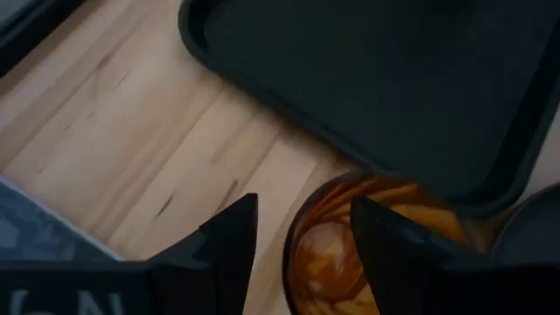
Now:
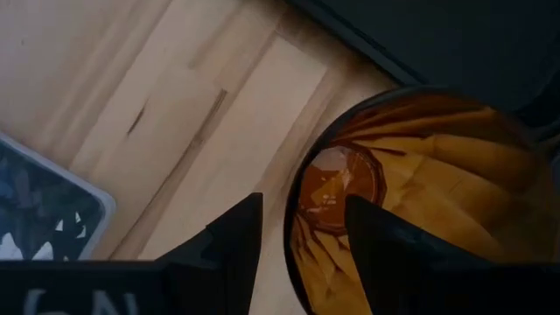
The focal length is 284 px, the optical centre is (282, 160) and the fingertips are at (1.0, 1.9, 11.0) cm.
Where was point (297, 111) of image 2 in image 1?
[293, 196]
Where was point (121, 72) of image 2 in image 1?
[157, 168]
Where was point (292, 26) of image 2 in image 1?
[288, 133]
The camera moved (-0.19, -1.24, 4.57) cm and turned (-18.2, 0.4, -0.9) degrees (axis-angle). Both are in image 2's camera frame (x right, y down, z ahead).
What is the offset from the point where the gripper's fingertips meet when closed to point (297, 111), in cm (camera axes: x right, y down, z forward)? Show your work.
Match in image 1: (293, 196)
Lens distortion: small
Corrected for the turn = (293, 196) rotated by (18.2, -0.4, 0.9) degrees = (291, 105)
Disparity in x = 291 − 297 = -6 px, too small to triangulate
Depth by eye ≈ 19.0 cm
Right of the camera = (x − centre x) × depth / focal length = (297 − 282) × 19.0 / 284 = 1.0 cm
Down from the camera = (y − centre y) × depth / focal length = (111 − 160) × 19.0 / 284 = -3.3 cm
From the fingertips = (right, down, depth) − fingertips = (1.0, -3.3, 19.0) − (1.0, 1.9, 11.0) = (0.0, -5.2, 8.0) cm
Between the fingers? no
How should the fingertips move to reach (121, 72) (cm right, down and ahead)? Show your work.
Match in image 1: (157, 168)
Lens distortion: small
Corrected for the turn = (157, 168) rotated by (18.2, -0.4, 0.9) degrees = (150, 73)
Disparity in x = 150 − 121 = 29 px
Pixels from centre = 150 − 282 = -132 px
Depth = (focal length × move right − pixels from centre × move ahead) / disparity = (284 × (-0.19) − (-132) × 4.57) / 29 = (-53.96 − (-603.24)) / 29 = 549.28 / 29 = 18.9 cm
Right of the camera = (x − centre x) × depth / focal length = (121 − 282) × 18.9 / 284 = -10.7 cm
Down from the camera = (y − centre y) × depth / focal length = (72 − 160) × 18.9 / 284 = -5.9 cm
From the fingertips = (right, down, depth) − fingertips = (-10.7, -5.9, 18.9) − (1.0, 1.9, 11.0) = (-11.7, -7.8, 7.9) cm
Between the fingers? no
